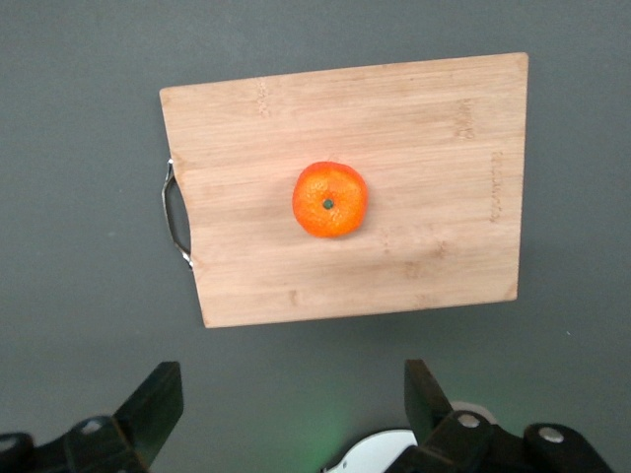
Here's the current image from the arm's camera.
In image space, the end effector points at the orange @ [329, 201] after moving up.
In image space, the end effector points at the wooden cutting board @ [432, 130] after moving up.
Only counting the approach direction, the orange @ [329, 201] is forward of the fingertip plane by one hundred fifty-seven millimetres.
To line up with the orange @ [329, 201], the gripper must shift right.
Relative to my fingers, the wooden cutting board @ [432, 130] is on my right.
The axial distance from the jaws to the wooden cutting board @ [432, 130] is two hundred three millimetres.
